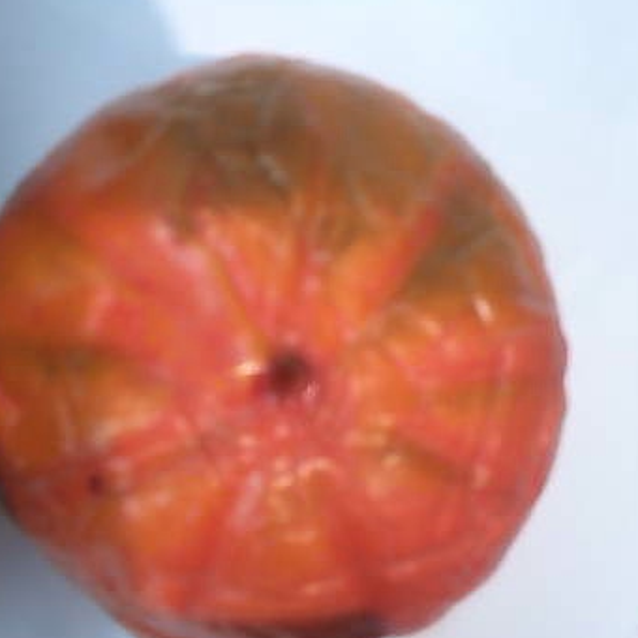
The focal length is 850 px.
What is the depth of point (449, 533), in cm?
8.5
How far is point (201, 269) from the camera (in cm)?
7.5
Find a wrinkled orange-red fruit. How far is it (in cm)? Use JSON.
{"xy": [256, 340], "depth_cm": 7.6}
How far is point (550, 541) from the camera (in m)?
0.175
